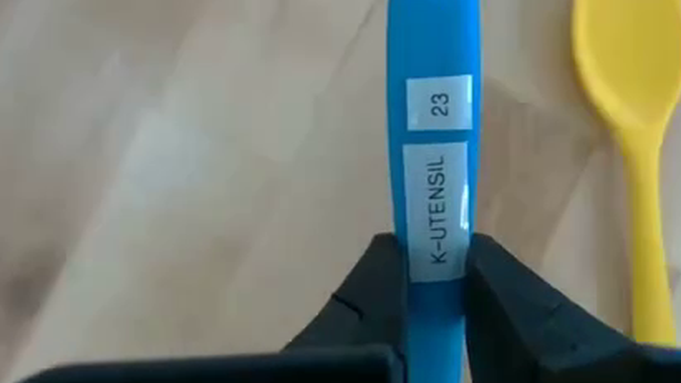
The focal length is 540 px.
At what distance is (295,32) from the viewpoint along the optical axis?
16.2 centimetres

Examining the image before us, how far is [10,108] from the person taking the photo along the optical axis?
154 mm

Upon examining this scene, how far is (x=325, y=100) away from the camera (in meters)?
0.164

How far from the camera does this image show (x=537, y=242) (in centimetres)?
17.5

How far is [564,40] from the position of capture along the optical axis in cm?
17.2

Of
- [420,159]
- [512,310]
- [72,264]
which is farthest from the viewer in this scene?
[72,264]

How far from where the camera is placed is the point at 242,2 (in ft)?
0.523

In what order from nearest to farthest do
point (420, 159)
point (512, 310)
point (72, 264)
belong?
point (512, 310), point (420, 159), point (72, 264)

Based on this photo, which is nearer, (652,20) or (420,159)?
(420,159)

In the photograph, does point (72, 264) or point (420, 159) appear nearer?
point (420, 159)

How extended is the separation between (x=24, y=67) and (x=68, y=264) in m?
0.056

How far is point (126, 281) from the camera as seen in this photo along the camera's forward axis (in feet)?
0.528

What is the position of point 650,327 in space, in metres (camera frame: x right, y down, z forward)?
(0.106, 0.047, 0.177)

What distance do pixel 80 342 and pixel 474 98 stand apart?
0.132 meters

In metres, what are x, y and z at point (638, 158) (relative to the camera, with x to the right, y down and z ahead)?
(0.098, -0.011, 0.168)

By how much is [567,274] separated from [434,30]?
0.119 metres

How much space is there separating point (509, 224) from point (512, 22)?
66 mm

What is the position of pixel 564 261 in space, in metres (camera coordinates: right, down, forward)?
(0.076, 0.024, 0.177)

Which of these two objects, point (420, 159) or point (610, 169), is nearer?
point (420, 159)

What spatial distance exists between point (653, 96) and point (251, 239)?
136 mm

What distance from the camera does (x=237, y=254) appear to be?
0.164 metres

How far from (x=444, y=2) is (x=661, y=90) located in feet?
0.381

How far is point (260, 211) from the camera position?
16.4cm
